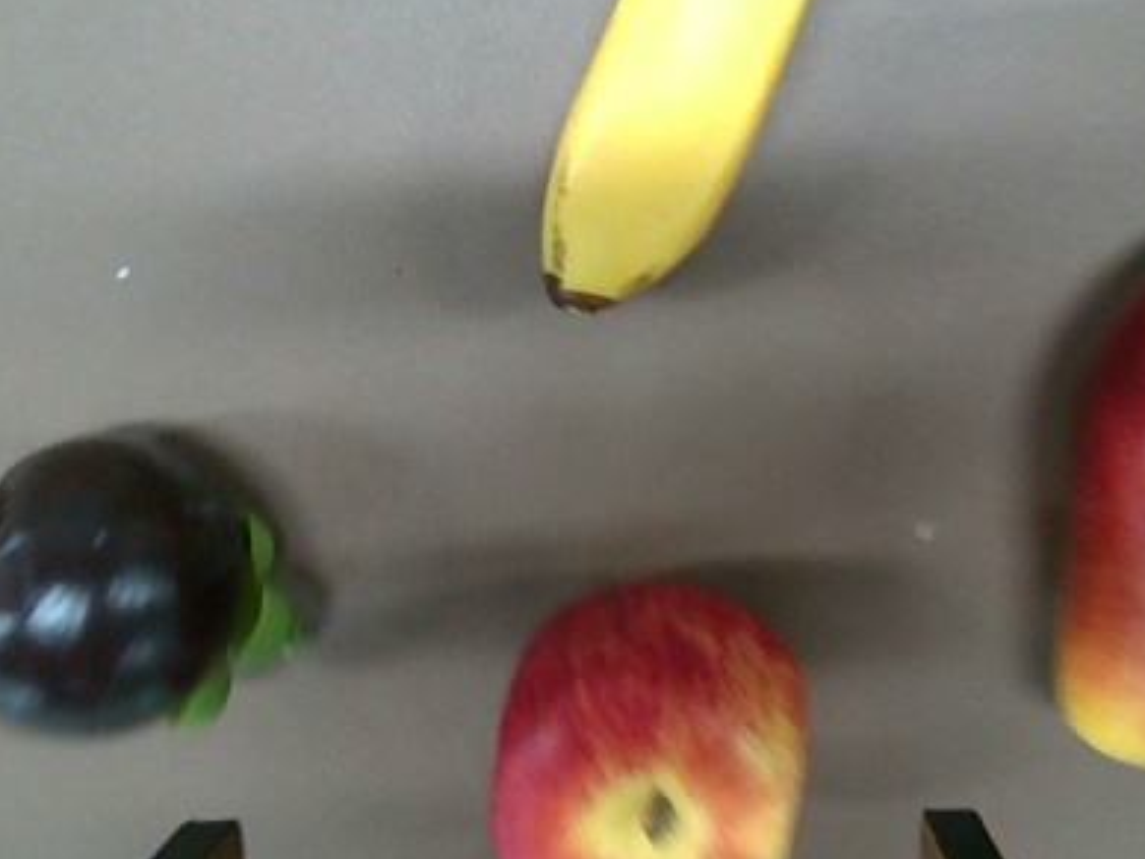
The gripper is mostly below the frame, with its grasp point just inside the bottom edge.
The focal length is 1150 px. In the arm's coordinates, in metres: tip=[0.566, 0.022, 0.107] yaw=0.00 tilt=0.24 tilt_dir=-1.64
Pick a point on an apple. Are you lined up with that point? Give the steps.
Apple: pixel (656, 718)
Where the gripper would land: (623, 523)
Error right in the image ≈ 0.008 m
Error up in the image ≈ -0.015 m
Image right, in the arm's axes = (cos(yaw), sin(yaw)) = (cos(0.00), sin(0.00)) = (1.000, 0.000)
Image up, in the arm's axes = (-sin(yaw), cos(yaw)) = (0.000, 1.000)
Move = error right × image right + error up × image up = 0.008 × (1.000, 0.000) + (-0.015) × (0.000, 1.000) = (0.008, -0.015) m
Target = tip + move = (0.566, 0.022) + (0.008, -0.015) = (0.574, 0.007) m
Length of the move = √(0.008² + (-0.015)²) = 0.017 m
Lined up (within 0.02 m)? 0.017 < 0.02, so yes
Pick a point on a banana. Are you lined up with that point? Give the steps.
Banana: pixel (668, 113)
Where the gripper would land: (623, 523)
Error right in the image ≈ 0.012 m
Error up in the image ≈ 0.096 m
Image right, in the arm's axes = (cos(yaw), sin(yaw)) = (cos(0.00), sin(0.00)) = (1.000, 0.000)
Image up, in the arm's axes = (-sin(yaw), cos(yaw)) = (0.000, 1.000)
Move = error right × image right + error up × image up = 0.012 × (1.000, 0.000) + 0.096 × (0.000, 1.000) = (0.012, 0.096) m
Target = tip + move = (0.566, 0.022) + (0.012, 0.096) = (0.578, 0.118) m
Length of the move = √(0.012² + 0.096²) = 0.097 m
Lined up (within 0.02 m)? 0.097 ≥ 0.02, so no
